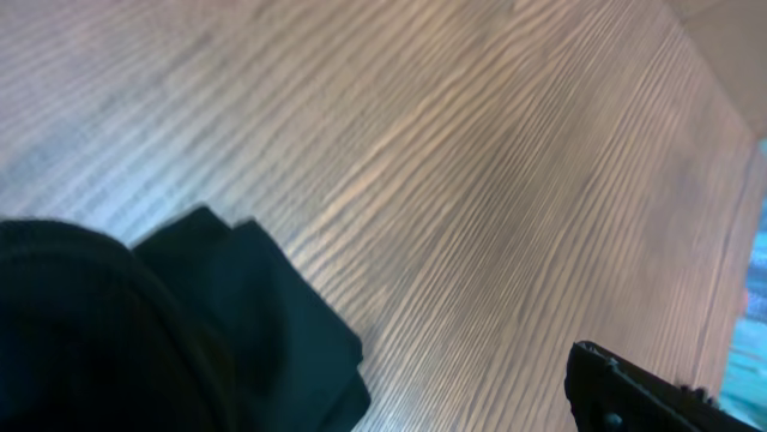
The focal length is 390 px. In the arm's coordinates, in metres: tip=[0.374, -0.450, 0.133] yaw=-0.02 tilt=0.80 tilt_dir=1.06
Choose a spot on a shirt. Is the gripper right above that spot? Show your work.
Shirt: at (258, 317)
Where the gripper would land: (282, 330)
Gap right in the image ≈ -0.012 m
Gap up in the image ≈ 0.006 m
Image right, in the arm's axes = (cos(yaw), sin(yaw)) = (cos(-0.02), sin(-0.02)) = (1.000, -0.020)
Image up, in the arm's axes = (-sin(yaw), cos(yaw)) = (0.020, 1.000)
Move = gap right × image right + gap up × image up = -0.012 × (1.000, -0.020) + 0.006 × (0.020, 1.000) = (-0.012, 0.006) m
Target = tip + move = (0.374, -0.450) + (-0.012, 0.006) = (0.362, -0.444) m
Length of the move = √((-0.012)² + 0.006²) = 0.013 m
Lined up (within 0.02 m)? 0.013 < 0.02, so yes
